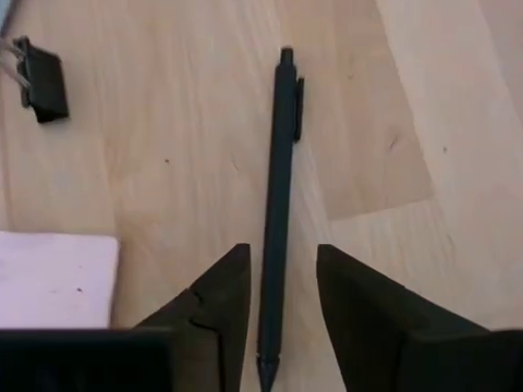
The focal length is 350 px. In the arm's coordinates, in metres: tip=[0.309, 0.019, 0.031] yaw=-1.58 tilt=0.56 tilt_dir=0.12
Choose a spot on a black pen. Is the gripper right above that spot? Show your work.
Black pen: pixel (276, 207)
Spot straight below the gripper: (282, 259)
Gap right in the picture ~ -0.002 m
Gap up in the picture ~ 0.022 m
Picture right, in the arm's axes = (cos(yaw), sin(yaw)) = (cos(-1.58), sin(-1.58)) = (-0.009, -1.000)
Picture up, in the arm's axes = (-sin(yaw), cos(yaw)) = (1.000, -0.009)
Move = gap right * picture right + gap up * picture up = -0.002 * (-0.009, -1.000) + 0.022 * (1.000, -0.009) = (0.022, 0.002) m
New position = tip + move = (0.309, 0.019) + (0.022, 0.002) = (0.331, 0.021) m
Length of the move = sqrt(0.022**2 + 0.002**2) = 0.022 m
Lined up (within 0.02 m)? 0.022 >= 0.02, so no
